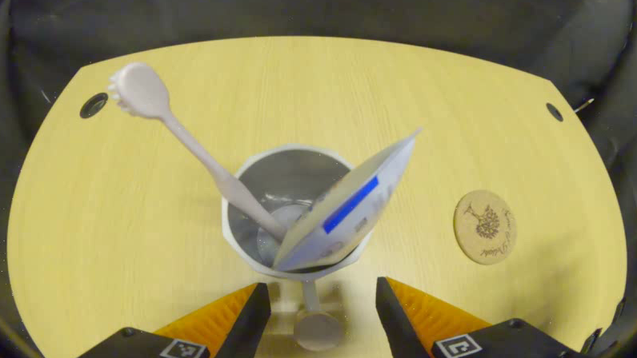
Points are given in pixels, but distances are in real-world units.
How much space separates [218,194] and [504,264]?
13.31 inches

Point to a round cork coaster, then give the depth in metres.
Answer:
(485, 226), 0.251 metres

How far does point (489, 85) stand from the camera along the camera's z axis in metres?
0.406

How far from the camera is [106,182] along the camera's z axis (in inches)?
8.99

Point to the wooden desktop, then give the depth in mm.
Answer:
[137,226], 212 mm

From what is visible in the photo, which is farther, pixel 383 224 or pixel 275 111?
pixel 275 111

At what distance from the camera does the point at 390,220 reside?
248mm

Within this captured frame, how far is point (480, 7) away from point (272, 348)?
0.707 metres

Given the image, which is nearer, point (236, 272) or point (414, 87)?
point (236, 272)

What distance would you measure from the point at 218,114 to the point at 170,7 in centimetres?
37.5

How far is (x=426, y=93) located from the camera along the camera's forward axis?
35.6 cm

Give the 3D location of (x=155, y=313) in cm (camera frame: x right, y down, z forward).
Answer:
(-15.1, 14.6, 17.2)

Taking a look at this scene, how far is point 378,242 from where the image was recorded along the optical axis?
0.235 metres

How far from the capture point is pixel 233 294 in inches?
5.12

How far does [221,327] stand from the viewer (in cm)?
9.2

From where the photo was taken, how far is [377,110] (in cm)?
32.1

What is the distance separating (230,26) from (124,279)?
542 mm

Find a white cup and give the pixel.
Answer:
(249, 238)

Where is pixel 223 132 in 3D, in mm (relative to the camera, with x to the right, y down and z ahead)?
(-111, -62, 281)

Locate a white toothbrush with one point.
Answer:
(177, 130)

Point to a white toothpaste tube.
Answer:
[353, 206]

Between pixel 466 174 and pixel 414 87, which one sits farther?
pixel 414 87
